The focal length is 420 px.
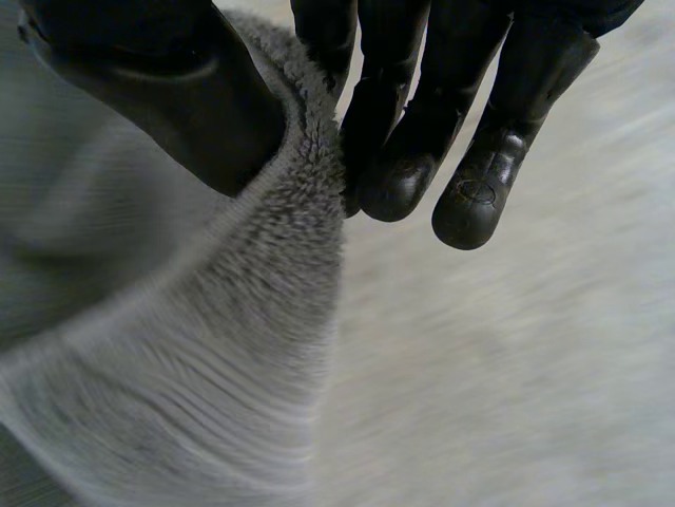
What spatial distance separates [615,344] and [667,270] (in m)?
0.13

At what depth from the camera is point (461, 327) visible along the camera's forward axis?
55.8 cm

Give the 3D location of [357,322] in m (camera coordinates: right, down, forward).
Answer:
(0.031, 0.098, 0.563)

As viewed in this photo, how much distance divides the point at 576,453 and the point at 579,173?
382mm

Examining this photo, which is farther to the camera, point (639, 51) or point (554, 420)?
point (639, 51)

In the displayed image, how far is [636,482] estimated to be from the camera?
51.1cm

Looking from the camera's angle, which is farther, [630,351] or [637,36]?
[637,36]

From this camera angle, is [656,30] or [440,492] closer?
[440,492]

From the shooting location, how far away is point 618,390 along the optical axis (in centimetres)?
53.5

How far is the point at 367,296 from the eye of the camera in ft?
1.87

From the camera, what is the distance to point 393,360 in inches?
21.67

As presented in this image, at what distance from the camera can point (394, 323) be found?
22.10 inches

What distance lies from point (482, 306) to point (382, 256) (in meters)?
0.15

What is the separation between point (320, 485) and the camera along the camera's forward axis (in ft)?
1.70

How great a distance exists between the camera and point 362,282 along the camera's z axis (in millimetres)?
574

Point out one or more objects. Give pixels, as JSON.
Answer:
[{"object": "towel", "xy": [201, 339]}]

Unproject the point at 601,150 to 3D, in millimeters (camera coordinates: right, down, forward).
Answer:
(398, -148, 612)

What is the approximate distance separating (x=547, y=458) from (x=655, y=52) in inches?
24.88
